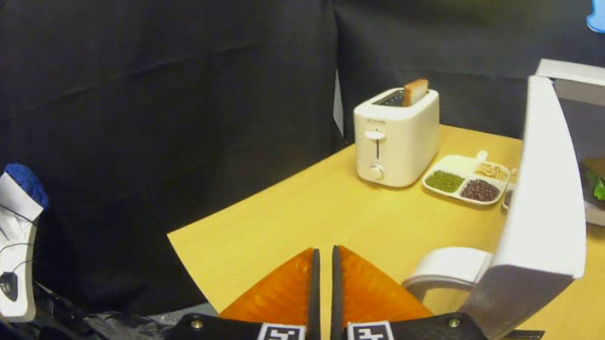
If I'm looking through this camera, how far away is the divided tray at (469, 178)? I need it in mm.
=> 456 mm.
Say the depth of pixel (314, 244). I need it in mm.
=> 395 mm.
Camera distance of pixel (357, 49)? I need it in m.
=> 0.874 m.
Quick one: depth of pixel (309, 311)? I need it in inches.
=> 3.6 in.
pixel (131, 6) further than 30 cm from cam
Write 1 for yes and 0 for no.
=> 1
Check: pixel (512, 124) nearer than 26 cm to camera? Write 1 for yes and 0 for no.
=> 0
